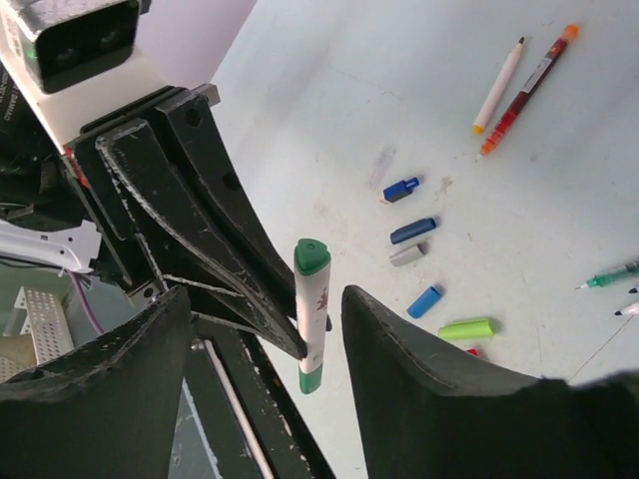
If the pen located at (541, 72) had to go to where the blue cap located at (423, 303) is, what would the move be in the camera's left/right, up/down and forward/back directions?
left 8.6 centimeters / down 18.9 centimeters / forward 2.7 centimeters
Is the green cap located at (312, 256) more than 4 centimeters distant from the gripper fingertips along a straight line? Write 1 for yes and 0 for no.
0
